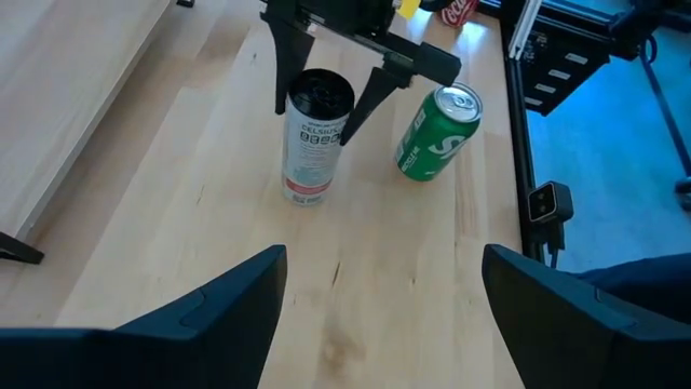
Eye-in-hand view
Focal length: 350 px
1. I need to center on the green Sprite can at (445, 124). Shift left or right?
right
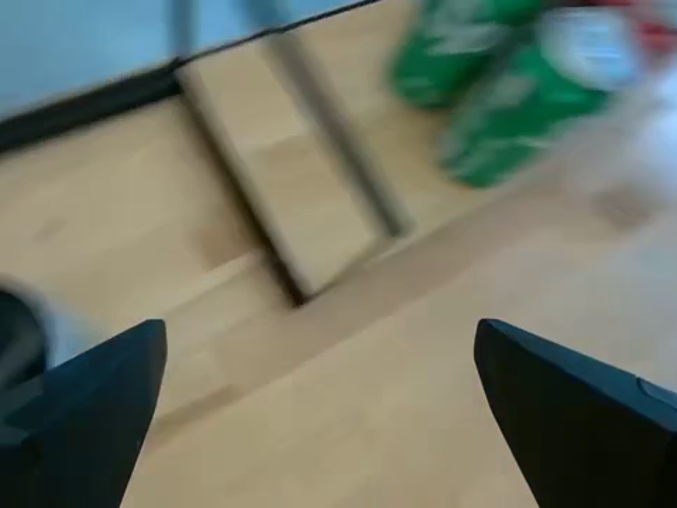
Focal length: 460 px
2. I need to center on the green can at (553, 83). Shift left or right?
right
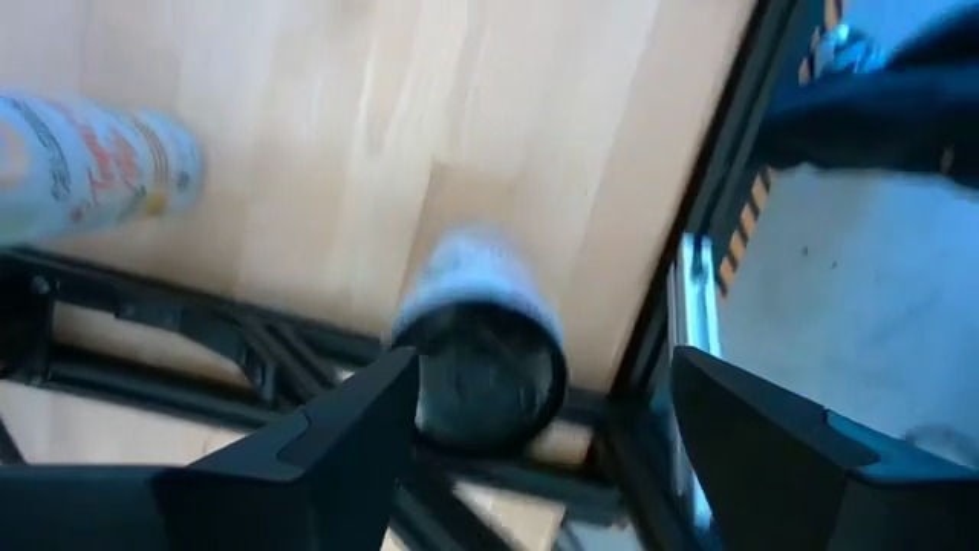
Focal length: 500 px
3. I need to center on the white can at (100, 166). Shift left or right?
left
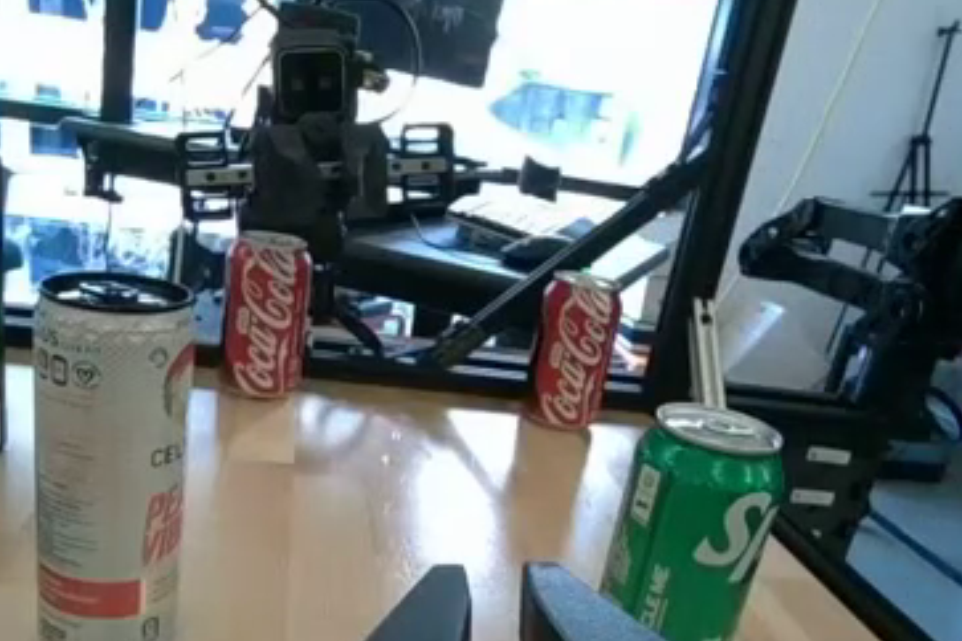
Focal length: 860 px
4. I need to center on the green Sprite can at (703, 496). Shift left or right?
right
